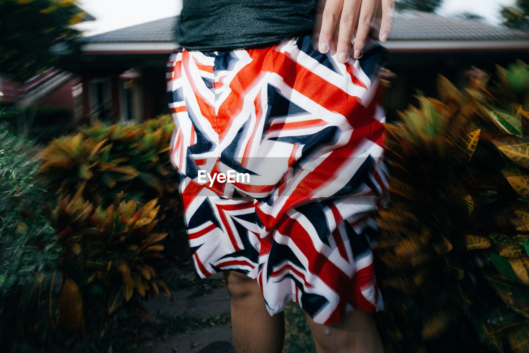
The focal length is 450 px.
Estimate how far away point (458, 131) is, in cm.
110.3
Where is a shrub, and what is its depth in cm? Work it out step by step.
Position in the image: (109, 214)
Endpoints: (98, 330), (118, 126)
Size in pixels = sqrt((118 - 98)^2 + (330 - 126)^2) = 205 px
Actual size ≈ 75.0 cm
Distance from the camera = focal length * actual size / size in pixels = 450 * 75.0 / 205 = 164.6 cm
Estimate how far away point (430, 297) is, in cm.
112.3
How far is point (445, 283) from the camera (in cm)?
111.4
